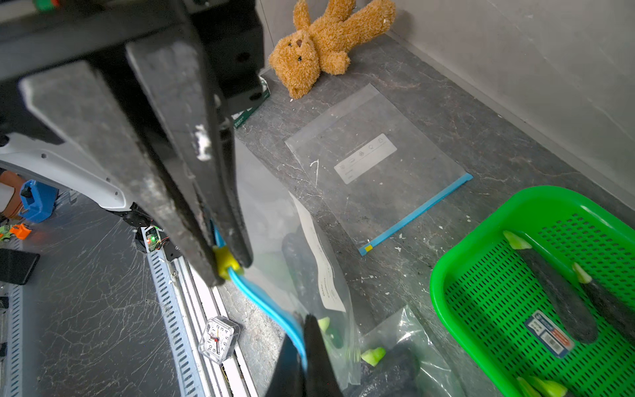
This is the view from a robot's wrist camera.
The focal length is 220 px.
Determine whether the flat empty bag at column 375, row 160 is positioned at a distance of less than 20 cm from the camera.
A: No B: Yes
A: No

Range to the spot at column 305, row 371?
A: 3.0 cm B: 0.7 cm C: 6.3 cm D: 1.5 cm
C: 6.3 cm

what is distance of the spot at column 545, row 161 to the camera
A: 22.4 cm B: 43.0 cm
B: 43.0 cm

